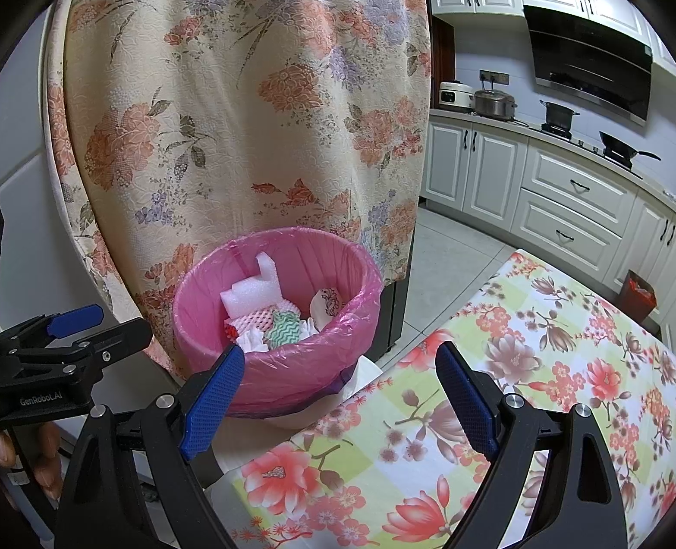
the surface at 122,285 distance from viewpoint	9.5 inches
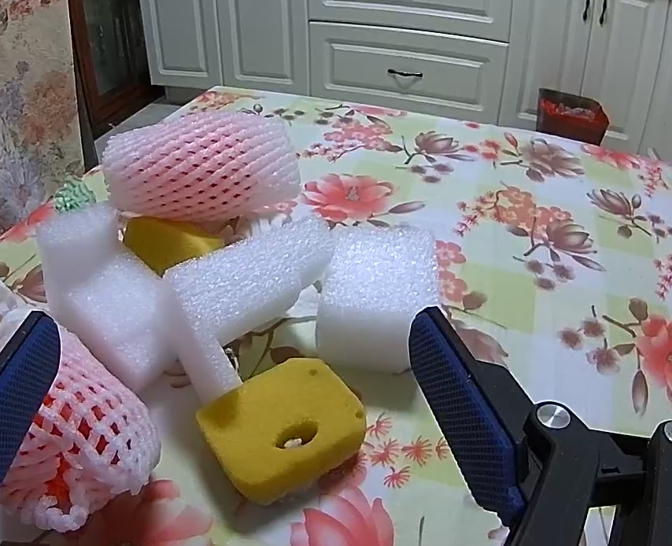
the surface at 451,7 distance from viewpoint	56.0 inches
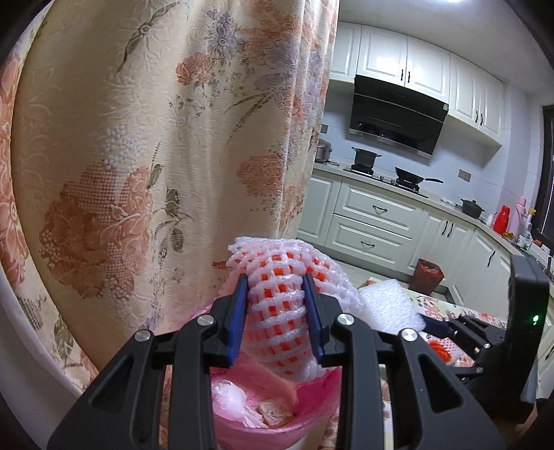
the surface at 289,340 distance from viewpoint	3.8 inches
